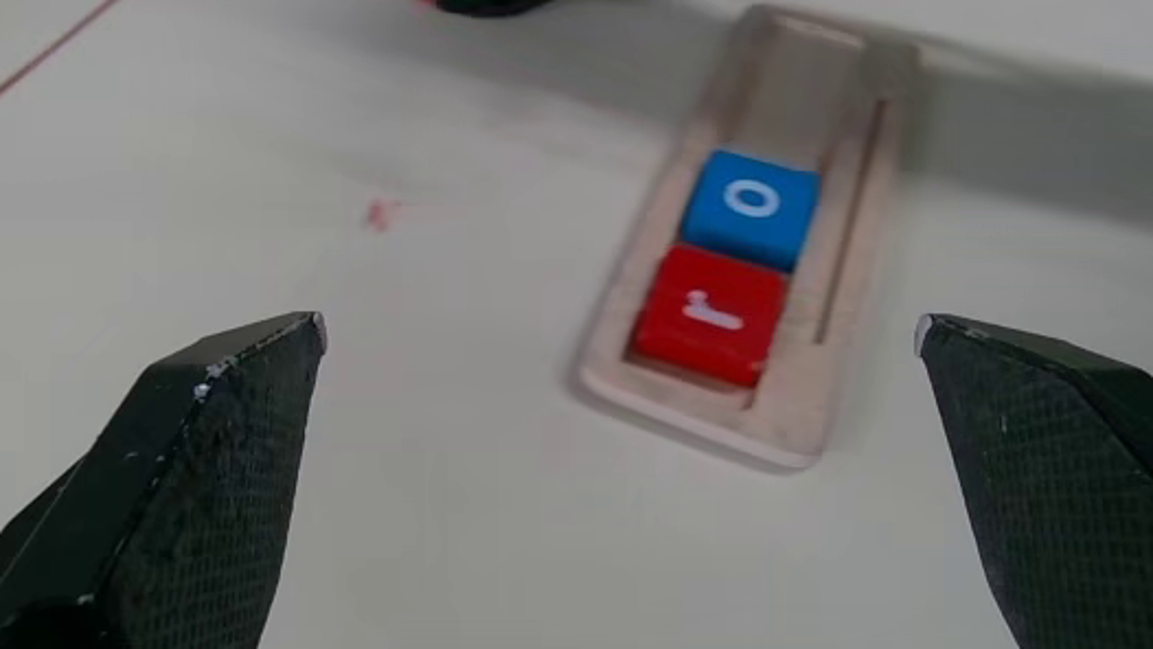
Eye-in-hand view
Q1. How much distance separates the camera from the red tile at (709, 319), in centimetres?
A1. around 20.4 cm

Q2. To pick up the red tile at (709, 319), how wide is it across, in centimetres?
A2. around 3.0 cm

